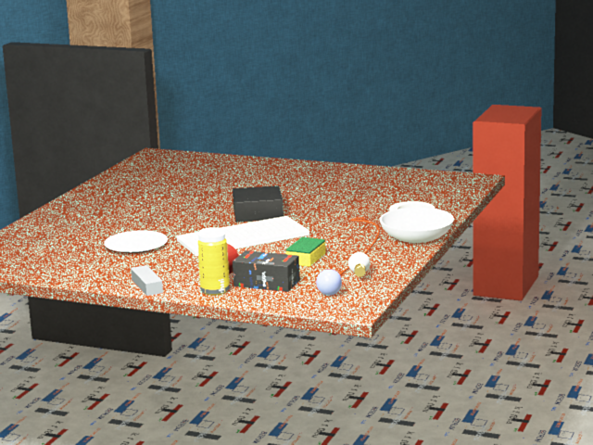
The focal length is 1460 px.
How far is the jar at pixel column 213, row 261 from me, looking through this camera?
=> 10.6 ft
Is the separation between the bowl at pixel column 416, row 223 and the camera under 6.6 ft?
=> no
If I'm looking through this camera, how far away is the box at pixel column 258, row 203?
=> 12.2 ft
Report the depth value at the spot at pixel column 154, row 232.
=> 11.9 ft
